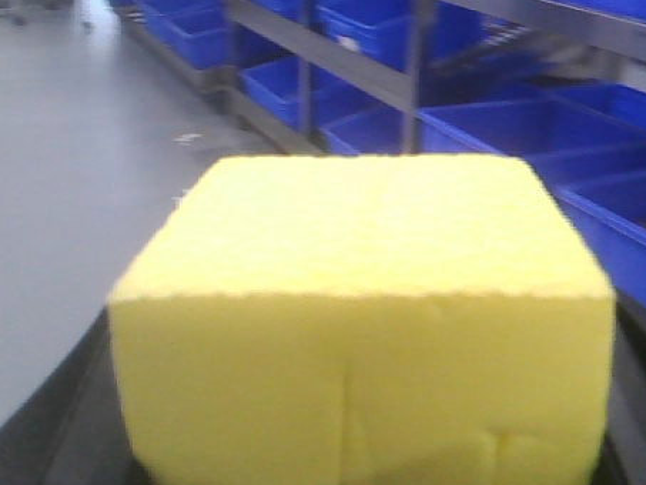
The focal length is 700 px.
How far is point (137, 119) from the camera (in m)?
2.922
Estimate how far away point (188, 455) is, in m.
0.081
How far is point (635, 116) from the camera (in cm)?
186.4
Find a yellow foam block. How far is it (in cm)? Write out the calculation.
Location: (361, 330)
Opposite edges: (110, 333), (613, 333)
Size in the image = 613 - 110 = 503 px
Real size ≈ 5.5 cm
Depth = focal length × real size / size in the image = 700 × 5.5 / 503 = 7.7 cm
